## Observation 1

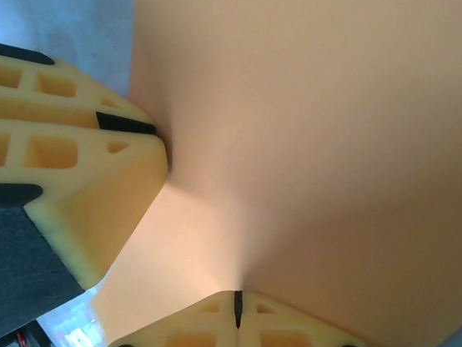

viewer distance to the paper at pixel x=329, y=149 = 6.3 centimeters
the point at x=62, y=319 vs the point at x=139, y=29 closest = The point at x=139, y=29
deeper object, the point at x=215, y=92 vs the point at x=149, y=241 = The point at x=149, y=241
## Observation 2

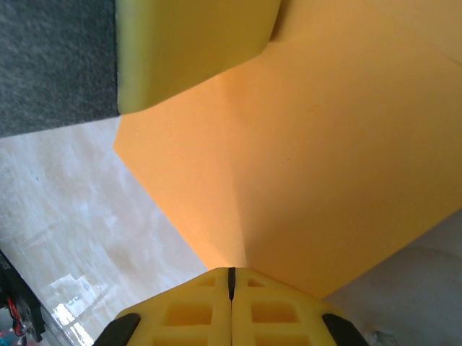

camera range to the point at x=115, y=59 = 4.5 centimeters
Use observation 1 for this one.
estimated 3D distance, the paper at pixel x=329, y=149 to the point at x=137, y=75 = 6.3 centimeters
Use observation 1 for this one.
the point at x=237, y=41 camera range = 7.0 centimeters
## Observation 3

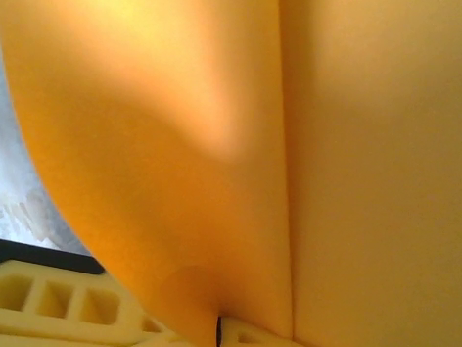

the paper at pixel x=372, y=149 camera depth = 5.3 centimeters
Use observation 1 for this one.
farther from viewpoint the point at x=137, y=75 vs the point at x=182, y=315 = The point at x=137, y=75
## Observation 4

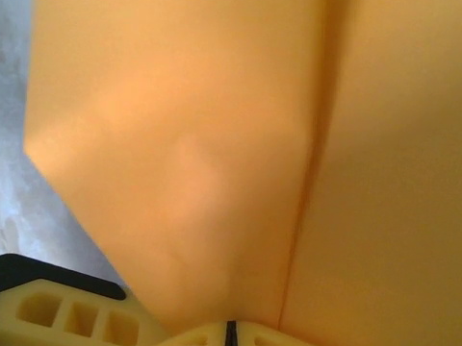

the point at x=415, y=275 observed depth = 6.4 centimeters
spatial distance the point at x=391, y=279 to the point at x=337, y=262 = 1.1 centimeters
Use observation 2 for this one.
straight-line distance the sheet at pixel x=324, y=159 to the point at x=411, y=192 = 2.0 centimeters
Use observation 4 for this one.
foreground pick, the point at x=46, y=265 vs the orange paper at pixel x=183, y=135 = The orange paper at pixel x=183, y=135
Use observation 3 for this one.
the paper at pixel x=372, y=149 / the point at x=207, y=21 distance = 2.9 centimeters
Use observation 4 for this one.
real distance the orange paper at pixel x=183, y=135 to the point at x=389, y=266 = 5.2 centimeters
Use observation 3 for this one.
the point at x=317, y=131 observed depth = 5.8 centimeters
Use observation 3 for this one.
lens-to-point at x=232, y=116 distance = 6.1 centimeters
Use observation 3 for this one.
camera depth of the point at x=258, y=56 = 5.8 centimeters
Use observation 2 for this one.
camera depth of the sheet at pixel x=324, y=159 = 7.0 centimeters
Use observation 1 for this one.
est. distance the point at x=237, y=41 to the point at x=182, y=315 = 6.2 centimeters
